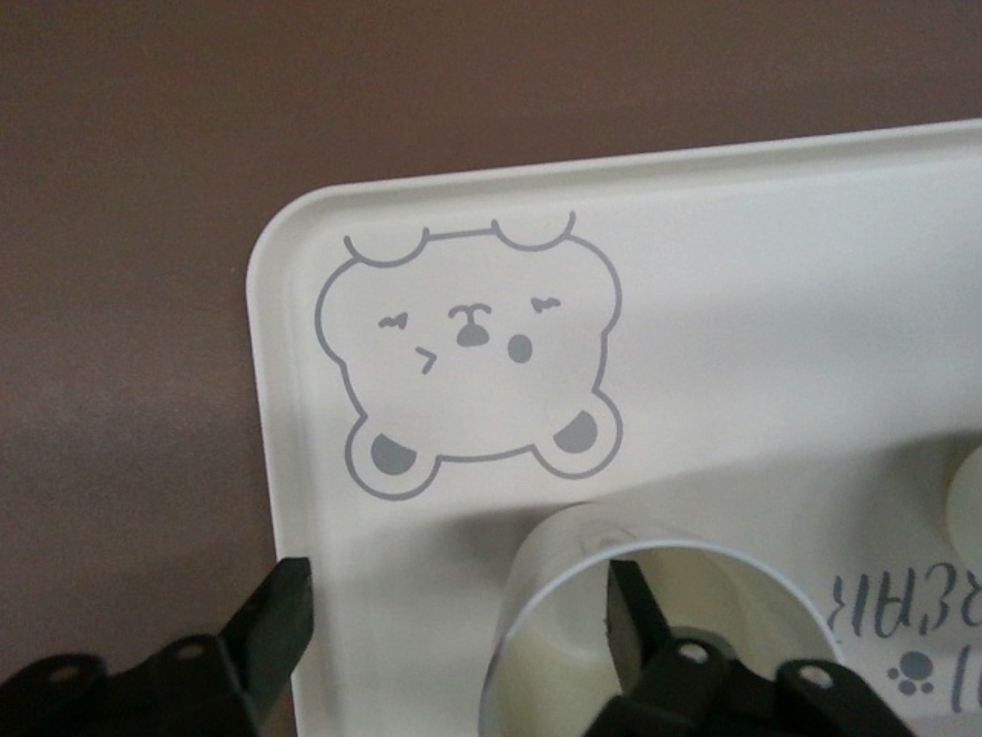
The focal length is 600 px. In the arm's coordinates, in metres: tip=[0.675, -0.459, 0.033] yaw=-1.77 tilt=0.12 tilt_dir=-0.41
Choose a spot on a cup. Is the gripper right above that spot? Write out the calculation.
Cup: pixel (550, 679)
Spot straight below the gripper: (462, 563)
Offset right in the image ≈ 0.028 m
Offset up in the image ≈ -0.037 m
Image right, in the arm's axes = (cos(yaw), sin(yaw)) = (cos(-1.77), sin(-1.77)) = (-0.198, -0.980)
Image up, in the arm's axes = (-sin(yaw), cos(yaw)) = (0.980, -0.198)
Move = offset right * image right + offset up * image up = 0.028 * (-0.198, -0.980) + (-0.037) * (0.980, -0.198) = (-0.042, -0.020) m
Goal = tip + move = (0.675, -0.459) + (-0.042, -0.020) = (0.633, -0.479) m
Distance to move = sqrt((-0.042)^2 + (-0.020)^2) = 0.047 m
Lined up (within 0.02 m)? 0.047 >= 0.02, so no
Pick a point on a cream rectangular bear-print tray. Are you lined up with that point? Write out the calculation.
Cream rectangular bear-print tray: pixel (728, 338)
Spot straight below the gripper: (462, 563)
Offset right in the image ≈ 0.092 m
Offset up in the image ≈ 0.075 m
Image right, in the arm's axes = (cos(yaw), sin(yaw)) = (cos(-1.77), sin(-1.77)) = (-0.198, -0.980)
Image up, in the arm's axes = (-sin(yaw), cos(yaw)) = (0.980, -0.198)
Move = offset right * image right + offset up * image up = 0.092 * (-0.198, -0.980) + 0.075 * (0.980, -0.198) = (0.055, -0.105) m
Goal = tip + move = (0.675, -0.459) + (0.055, -0.105) = (0.730, -0.564) m
Distance to move = sqrt(0.055^2 + (-0.105)^2) = 0.119 m
Lined up (within 0.02 m)? 0.119 >= 0.02, so no
